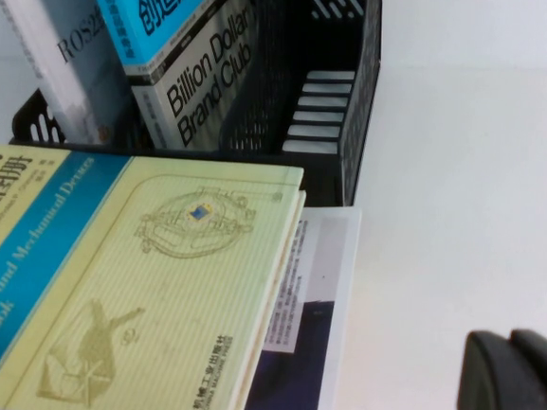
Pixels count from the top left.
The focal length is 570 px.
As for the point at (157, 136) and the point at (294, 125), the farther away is the point at (294, 125).
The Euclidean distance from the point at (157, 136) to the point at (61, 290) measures 170 mm.
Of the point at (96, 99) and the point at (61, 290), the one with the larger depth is the point at (96, 99).
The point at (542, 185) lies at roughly 478 mm from the camera.
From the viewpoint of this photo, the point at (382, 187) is 497 mm away.
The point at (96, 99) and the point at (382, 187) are 250 mm apart.
